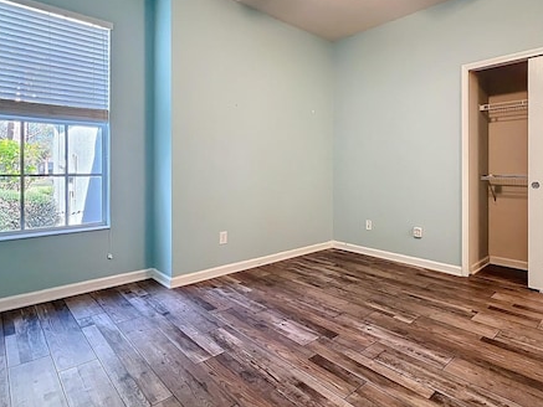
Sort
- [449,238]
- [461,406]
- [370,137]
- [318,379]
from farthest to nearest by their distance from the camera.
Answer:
[370,137]
[449,238]
[318,379]
[461,406]

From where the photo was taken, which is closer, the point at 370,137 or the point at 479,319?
the point at 479,319

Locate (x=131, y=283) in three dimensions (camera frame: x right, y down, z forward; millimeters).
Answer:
(-1335, 751, 3464)

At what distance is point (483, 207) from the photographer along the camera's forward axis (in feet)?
11.7

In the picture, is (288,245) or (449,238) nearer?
(449,238)

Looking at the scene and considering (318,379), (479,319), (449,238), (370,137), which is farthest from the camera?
(370,137)

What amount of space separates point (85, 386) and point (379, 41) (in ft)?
13.8

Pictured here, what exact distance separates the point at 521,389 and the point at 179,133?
3.11 meters

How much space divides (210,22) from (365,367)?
331 centimetres

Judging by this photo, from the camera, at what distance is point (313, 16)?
3.66 metres

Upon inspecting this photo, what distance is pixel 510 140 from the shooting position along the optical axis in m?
3.42

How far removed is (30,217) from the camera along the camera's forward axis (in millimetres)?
3017

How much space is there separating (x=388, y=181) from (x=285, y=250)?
1537 mm

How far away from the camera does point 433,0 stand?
3.10m

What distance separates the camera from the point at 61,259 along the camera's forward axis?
3129mm

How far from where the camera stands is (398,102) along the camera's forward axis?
3.68 metres

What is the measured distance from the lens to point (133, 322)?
8.64 feet

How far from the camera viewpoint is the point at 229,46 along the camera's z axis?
3421 mm

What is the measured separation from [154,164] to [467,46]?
11.3 feet

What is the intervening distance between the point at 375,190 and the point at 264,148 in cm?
151

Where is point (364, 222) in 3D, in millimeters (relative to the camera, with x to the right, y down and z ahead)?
(1246, 233, 4212)

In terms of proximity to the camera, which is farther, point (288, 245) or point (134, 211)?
point (288, 245)

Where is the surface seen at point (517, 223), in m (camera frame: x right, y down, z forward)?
(2.81, 0.23, 3.46)
